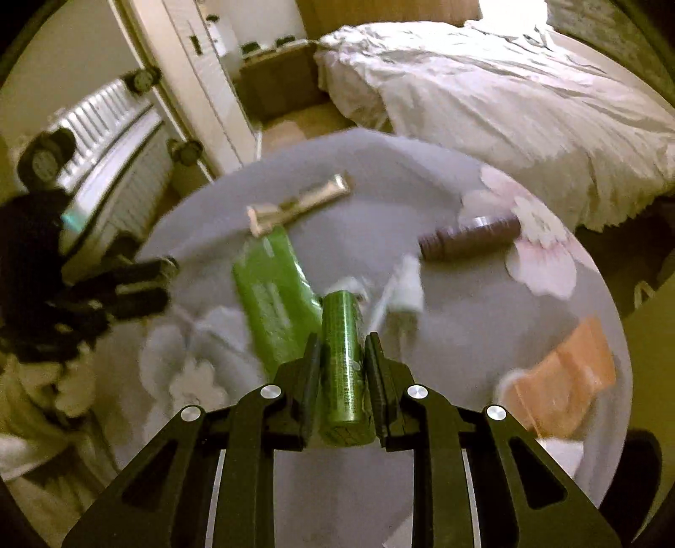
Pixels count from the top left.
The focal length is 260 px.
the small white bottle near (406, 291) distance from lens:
0.176 meters.
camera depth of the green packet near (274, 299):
0.195 meters.
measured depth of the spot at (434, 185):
0.227 meters.
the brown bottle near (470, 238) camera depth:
0.176 meters.
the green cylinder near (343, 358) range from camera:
0.112 meters.
